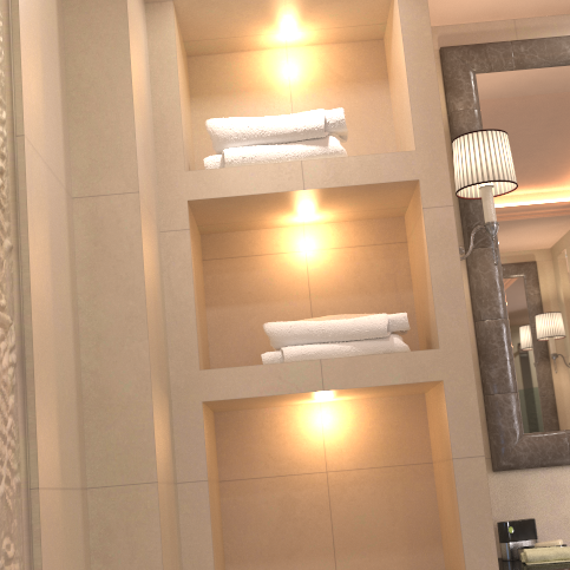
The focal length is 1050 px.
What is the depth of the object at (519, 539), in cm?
292.1
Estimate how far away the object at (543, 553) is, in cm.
282.6
